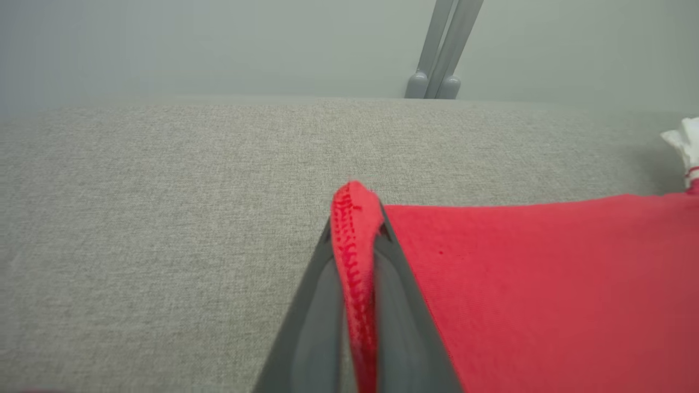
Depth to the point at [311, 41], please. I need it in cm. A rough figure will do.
Roughly 46 centimetres from the viewpoint.
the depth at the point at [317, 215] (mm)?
I'd say 155 millimetres.
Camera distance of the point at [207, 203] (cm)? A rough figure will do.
16 centimetres from the camera.
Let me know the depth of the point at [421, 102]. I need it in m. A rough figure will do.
Close to 0.25 metres.
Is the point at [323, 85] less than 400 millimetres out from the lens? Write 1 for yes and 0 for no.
0
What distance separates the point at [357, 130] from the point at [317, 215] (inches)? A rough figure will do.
Approximately 3 inches.
